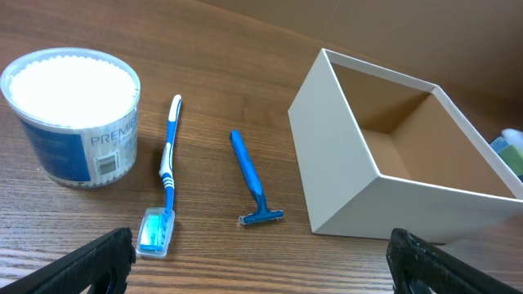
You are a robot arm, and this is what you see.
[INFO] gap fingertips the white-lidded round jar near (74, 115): 0.15 m
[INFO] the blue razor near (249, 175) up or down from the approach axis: down
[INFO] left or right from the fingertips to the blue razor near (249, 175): left
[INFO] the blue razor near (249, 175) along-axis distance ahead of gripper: 0.16 m
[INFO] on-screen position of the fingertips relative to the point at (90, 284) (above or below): above
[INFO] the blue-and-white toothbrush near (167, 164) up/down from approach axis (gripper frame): 0.05 m down
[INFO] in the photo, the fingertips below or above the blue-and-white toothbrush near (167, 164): below
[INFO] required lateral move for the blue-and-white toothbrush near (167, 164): left
